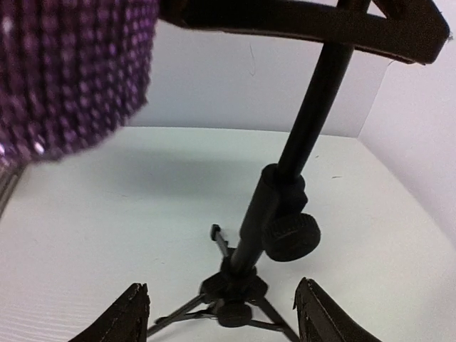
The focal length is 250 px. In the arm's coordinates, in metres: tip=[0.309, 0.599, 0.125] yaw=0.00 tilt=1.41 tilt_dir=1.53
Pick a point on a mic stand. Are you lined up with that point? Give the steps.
Mic stand: pixel (274, 227)
Where the gripper would land, going straight down: below the image
Gap right in the image ≈ 0.018 m
Gap up in the image ≈ 0.023 m
Image right, in the arm's axes = (cos(yaw), sin(yaw)) = (cos(0.00), sin(0.00)) = (1.000, 0.000)
Image up, in the arm's axes = (-sin(yaw), cos(yaw)) = (0.000, 1.000)
Move = gap right × image right + gap up × image up = 0.018 × (1.000, 0.000) + 0.023 × (0.000, 1.000) = (0.018, 0.023) m
Goal = tip + move = (0.309, 0.599) + (0.018, 0.023) = (0.327, 0.622) m
Length of the move = √(0.018² + 0.023²) = 0.029 m
Lined up (within 0.02 m)? 0.029 ≥ 0.02, so no
